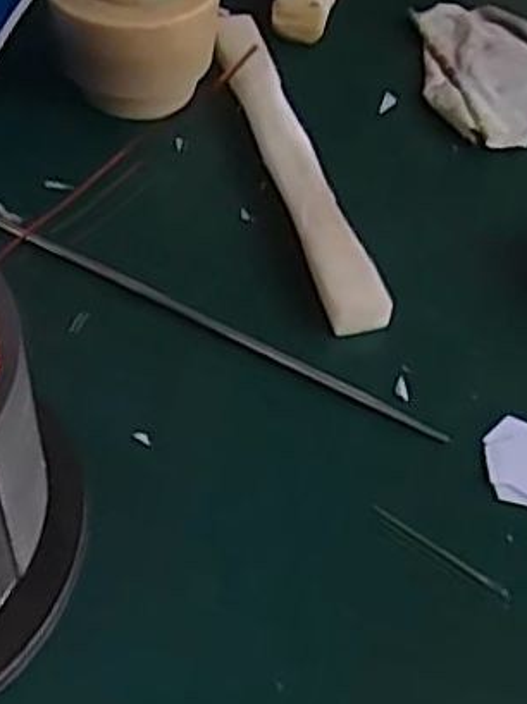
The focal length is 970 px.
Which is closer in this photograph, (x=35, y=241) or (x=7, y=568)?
(x=7, y=568)

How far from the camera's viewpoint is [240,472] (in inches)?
19.28

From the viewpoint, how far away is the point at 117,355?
0.528 metres

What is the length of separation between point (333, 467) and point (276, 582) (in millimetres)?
66

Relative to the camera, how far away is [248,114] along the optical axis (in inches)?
25.72

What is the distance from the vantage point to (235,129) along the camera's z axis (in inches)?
25.38

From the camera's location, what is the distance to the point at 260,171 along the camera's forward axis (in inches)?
24.59

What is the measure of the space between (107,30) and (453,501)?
352mm

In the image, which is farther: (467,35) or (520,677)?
(467,35)

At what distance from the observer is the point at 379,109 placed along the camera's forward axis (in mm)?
690

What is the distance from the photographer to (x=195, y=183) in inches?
24.78

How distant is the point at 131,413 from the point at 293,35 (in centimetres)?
35.6

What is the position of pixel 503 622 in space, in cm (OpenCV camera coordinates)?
(10.8, 12.1, 45.3)

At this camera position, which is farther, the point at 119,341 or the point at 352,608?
the point at 119,341

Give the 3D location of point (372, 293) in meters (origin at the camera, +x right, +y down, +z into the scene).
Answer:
(0.061, -0.033, 0.539)

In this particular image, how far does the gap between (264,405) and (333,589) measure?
10.2 cm

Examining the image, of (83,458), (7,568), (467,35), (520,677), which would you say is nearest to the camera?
(7,568)

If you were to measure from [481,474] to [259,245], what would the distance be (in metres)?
0.196

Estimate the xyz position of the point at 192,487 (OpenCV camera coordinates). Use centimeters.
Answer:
(-3.5, 6.6, 48.5)

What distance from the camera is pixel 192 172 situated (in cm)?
63.4

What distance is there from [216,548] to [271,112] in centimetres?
30.9

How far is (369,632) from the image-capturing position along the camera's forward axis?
446 millimetres

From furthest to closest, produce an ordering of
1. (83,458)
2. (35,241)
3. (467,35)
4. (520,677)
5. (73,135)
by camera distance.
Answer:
(467,35), (73,135), (35,241), (83,458), (520,677)
